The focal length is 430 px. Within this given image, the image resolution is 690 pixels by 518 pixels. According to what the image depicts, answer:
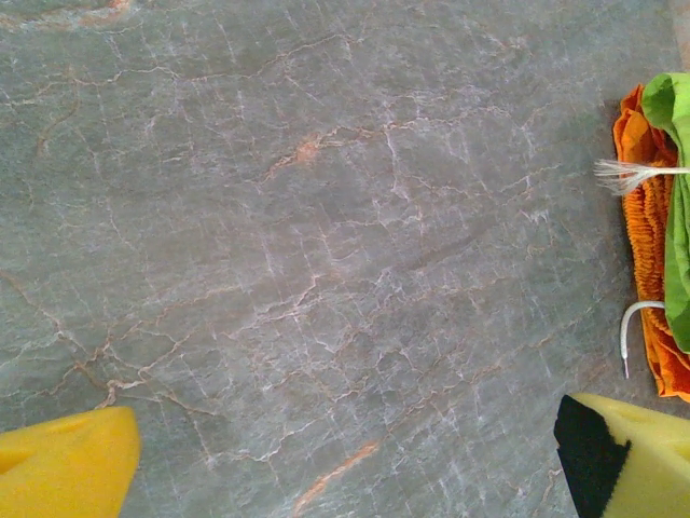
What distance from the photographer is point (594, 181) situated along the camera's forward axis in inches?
15.40

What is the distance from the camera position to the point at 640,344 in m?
0.384

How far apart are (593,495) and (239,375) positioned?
0.154 meters

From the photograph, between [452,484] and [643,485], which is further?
[452,484]

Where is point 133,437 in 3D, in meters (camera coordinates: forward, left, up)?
(0.095, 0.046, -0.040)

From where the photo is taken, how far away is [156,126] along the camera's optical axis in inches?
7.90

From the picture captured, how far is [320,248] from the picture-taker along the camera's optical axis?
23.4 cm

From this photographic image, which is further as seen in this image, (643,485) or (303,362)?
(303,362)

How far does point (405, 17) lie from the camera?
30.0cm

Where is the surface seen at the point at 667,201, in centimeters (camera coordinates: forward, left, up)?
(38.2, -29.9, 5.3)

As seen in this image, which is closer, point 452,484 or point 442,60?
point 452,484

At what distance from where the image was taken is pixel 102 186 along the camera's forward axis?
0.185 meters

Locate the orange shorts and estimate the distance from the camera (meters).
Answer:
[645, 232], 0.391 meters

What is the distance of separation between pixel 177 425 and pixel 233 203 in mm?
106

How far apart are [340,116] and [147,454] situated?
8.00 inches

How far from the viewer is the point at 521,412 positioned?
0.955 ft

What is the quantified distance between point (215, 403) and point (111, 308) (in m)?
0.062

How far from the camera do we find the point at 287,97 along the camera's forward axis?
239 millimetres
